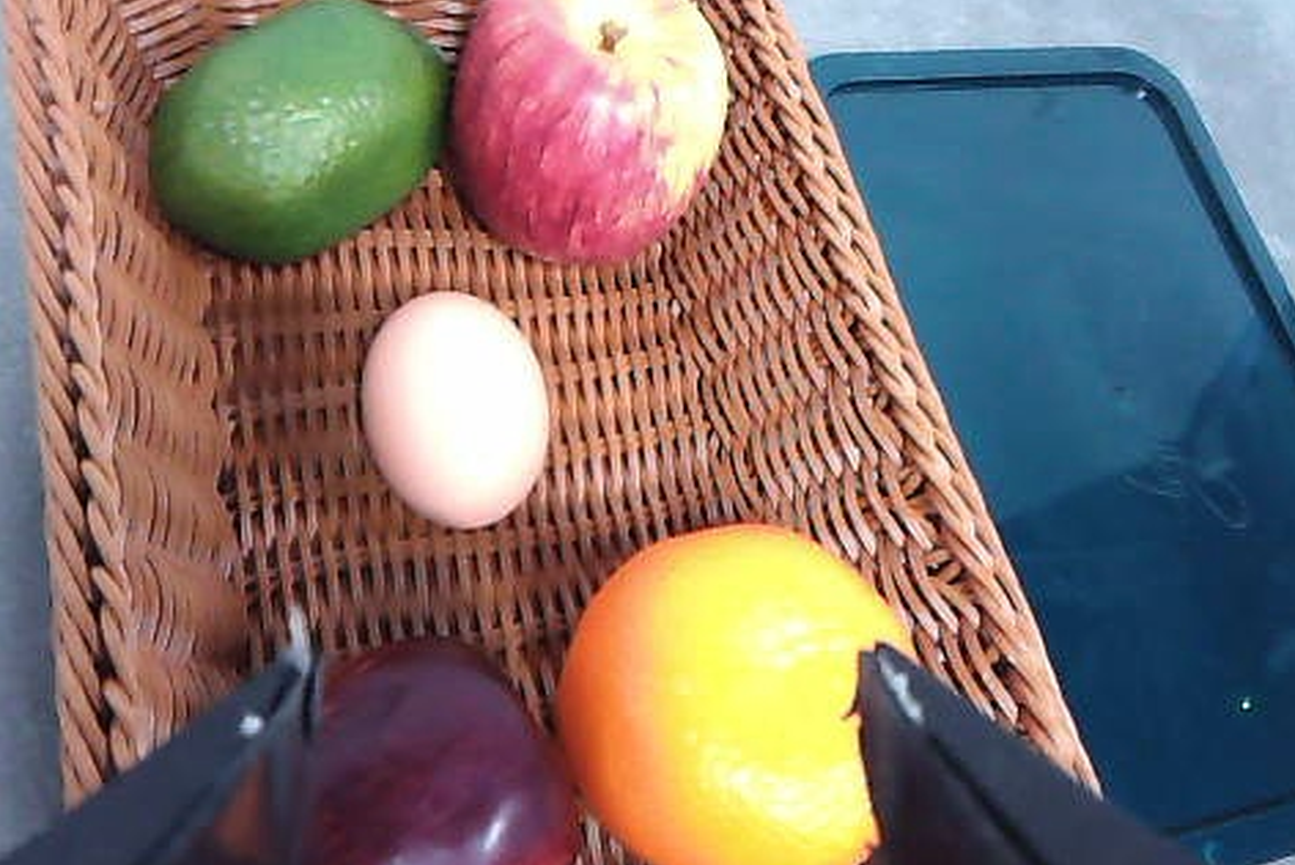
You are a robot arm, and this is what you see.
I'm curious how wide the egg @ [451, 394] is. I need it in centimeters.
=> Looks like 4 cm.
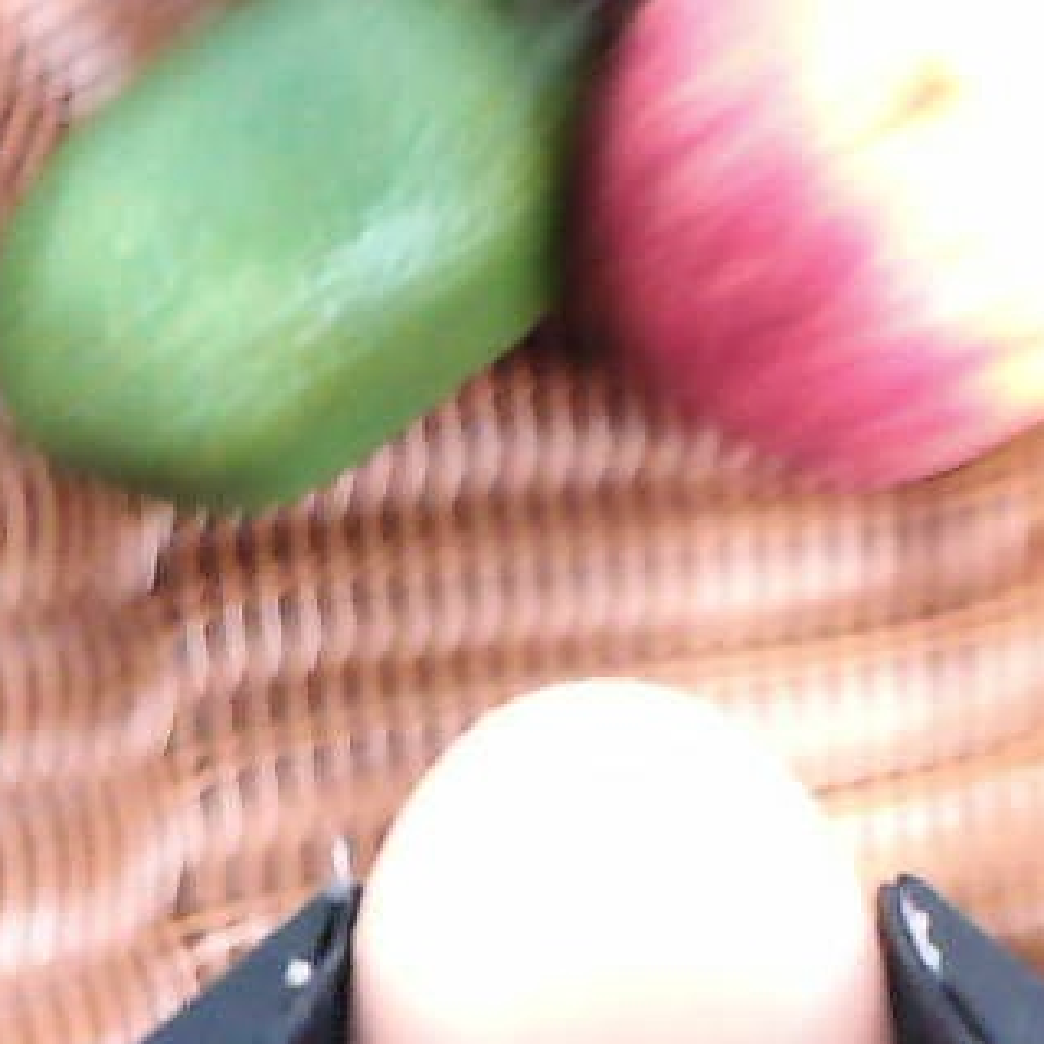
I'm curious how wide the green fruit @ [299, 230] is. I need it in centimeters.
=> Looks like 5 cm.
